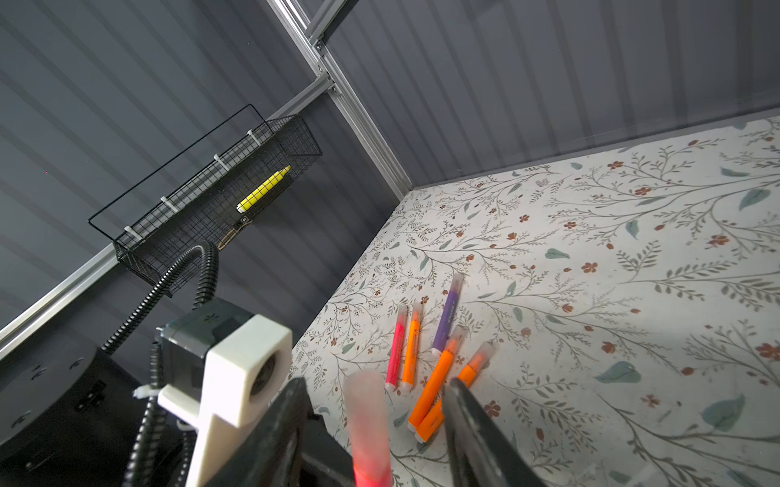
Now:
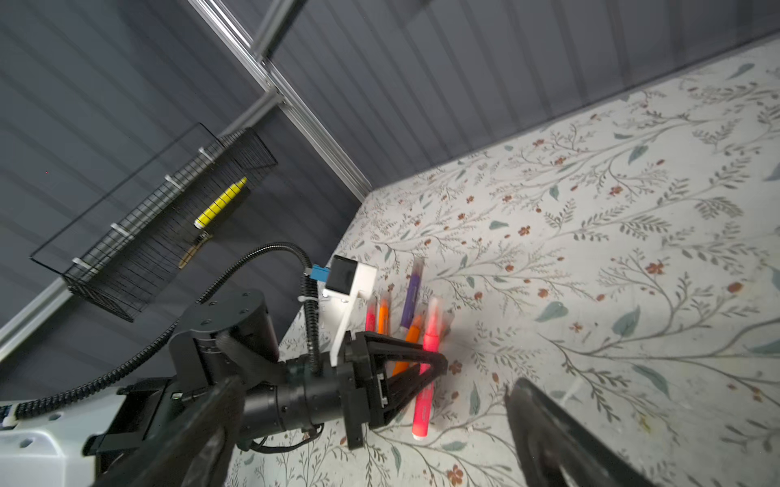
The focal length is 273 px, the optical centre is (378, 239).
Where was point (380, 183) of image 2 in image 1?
[421, 182]
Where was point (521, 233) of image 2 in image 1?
[585, 269]
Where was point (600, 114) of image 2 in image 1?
[702, 141]
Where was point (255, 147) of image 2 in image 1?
[302, 134]
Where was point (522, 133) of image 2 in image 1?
[595, 151]
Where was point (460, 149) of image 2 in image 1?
[516, 159]
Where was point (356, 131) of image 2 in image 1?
[404, 126]
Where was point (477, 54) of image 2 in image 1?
[555, 57]
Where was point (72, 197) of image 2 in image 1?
[128, 167]
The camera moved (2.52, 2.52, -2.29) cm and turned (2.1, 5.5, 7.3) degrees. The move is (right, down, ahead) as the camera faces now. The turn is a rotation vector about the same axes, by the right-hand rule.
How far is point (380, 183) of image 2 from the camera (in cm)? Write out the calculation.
In image 1: (421, 182)
Lens distortion: small
Corrected for the turn = (421, 182) rotated by (-2.1, -5.5, -7.3) degrees = (388, 190)
Shift in x = 388 - 380 = 8 px, too small to triangulate
Depth ≈ 88.5 cm
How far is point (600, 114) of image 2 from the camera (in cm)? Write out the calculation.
In image 1: (702, 141)
Lens distortion: small, but non-square pixels can throw off triangulation
Depth ≈ 42.4 cm
